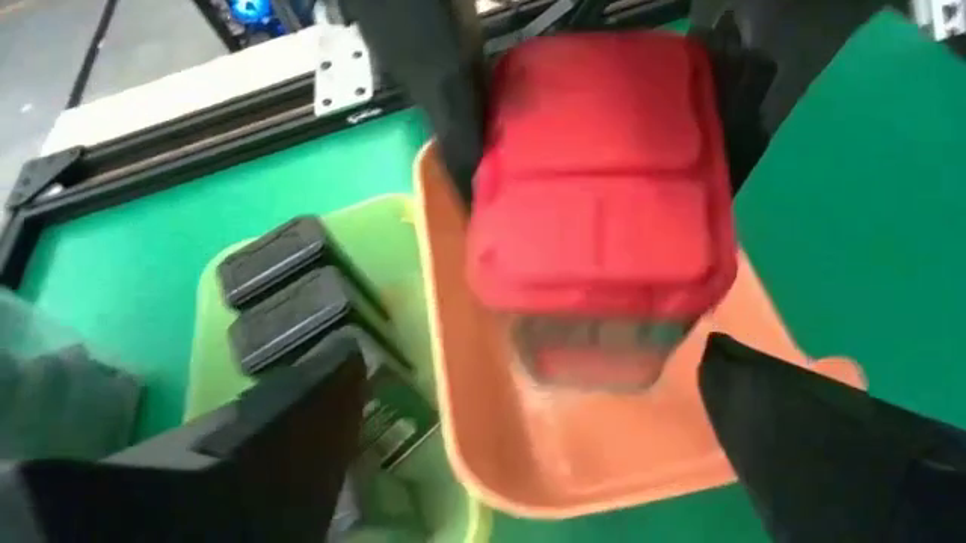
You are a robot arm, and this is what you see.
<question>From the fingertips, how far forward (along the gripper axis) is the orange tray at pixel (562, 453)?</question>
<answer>4.0 inches or so.</answer>
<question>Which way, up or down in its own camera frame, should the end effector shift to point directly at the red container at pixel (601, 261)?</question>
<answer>I'd say up.</answer>
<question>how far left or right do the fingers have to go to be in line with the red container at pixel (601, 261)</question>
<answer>Around 0.4 inches right.</answer>
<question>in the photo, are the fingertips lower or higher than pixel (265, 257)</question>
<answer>The fingertips are lower in the photo.</answer>
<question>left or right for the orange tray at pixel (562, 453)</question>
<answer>The orange tray at pixel (562, 453)? right.</answer>
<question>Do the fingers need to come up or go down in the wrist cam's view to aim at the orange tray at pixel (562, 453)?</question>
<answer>Down.</answer>
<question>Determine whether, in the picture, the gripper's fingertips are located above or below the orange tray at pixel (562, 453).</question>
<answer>In the picture, the gripper's fingertips are above the orange tray at pixel (562, 453).</answer>
